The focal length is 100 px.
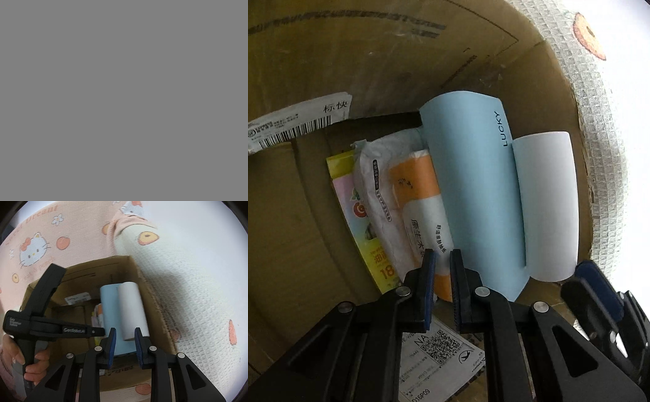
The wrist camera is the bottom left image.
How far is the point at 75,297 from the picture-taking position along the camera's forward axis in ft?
0.88

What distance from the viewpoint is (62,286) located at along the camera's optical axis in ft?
0.72

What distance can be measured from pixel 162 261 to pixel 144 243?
7.3 cm

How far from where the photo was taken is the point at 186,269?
5.07 inches

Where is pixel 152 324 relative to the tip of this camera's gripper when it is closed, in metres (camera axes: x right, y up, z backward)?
(0.048, 0.004, -0.024)

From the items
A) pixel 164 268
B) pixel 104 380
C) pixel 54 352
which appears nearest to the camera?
pixel 104 380

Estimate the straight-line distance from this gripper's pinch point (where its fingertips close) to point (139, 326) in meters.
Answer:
0.03

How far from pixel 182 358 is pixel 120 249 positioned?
0.32 metres

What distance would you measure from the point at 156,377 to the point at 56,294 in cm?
30.1

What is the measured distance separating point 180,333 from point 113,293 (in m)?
0.16

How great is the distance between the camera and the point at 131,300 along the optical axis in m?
0.16

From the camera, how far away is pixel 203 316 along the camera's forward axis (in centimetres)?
10.0

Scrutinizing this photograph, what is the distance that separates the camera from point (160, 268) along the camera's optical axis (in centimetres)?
16.0

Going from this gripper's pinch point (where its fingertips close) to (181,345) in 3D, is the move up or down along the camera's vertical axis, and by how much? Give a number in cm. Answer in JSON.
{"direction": "down", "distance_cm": 3.4}

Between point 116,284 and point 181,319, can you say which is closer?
point 181,319

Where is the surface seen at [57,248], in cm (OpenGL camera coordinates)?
(-30.3, 26.0, -29.6)

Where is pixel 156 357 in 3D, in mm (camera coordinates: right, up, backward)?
(27, -43, -66)

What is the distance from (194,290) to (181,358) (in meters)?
0.11

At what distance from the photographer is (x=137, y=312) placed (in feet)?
0.50

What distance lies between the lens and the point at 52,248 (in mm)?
285

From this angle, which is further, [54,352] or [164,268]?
[54,352]

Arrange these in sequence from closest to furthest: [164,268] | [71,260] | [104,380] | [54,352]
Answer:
1. [104,380]
2. [164,268]
3. [54,352]
4. [71,260]

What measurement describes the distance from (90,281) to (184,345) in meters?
0.26

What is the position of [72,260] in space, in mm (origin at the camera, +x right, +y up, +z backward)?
(-247, 214, -369)

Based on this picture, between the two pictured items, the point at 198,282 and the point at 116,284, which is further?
the point at 116,284

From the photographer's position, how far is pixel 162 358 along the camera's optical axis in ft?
0.21

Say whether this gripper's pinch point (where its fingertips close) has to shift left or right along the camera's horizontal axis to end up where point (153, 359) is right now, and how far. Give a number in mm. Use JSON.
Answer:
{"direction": "right", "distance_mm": 25}
